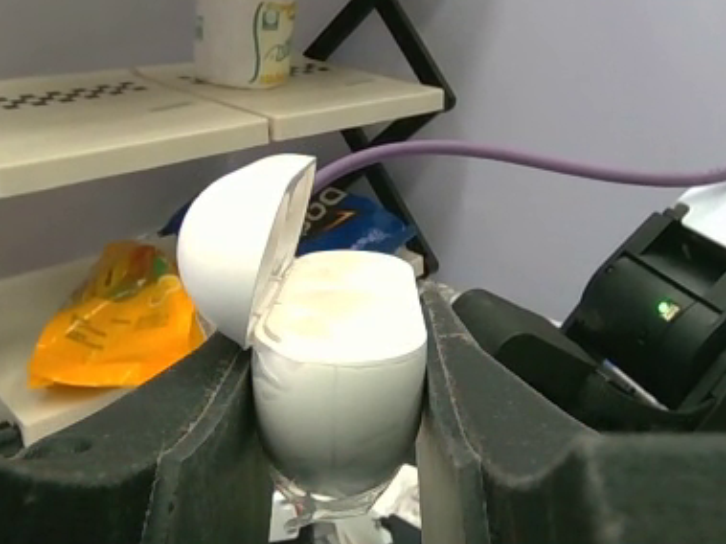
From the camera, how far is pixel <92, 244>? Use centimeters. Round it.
86 centimeters
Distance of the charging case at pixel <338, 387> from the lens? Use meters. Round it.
0.10 meters
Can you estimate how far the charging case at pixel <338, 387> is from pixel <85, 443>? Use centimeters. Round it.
3 centimeters
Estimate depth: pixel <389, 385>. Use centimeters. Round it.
10 centimeters
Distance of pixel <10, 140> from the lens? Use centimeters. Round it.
55 centimeters
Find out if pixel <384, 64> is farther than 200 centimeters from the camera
No
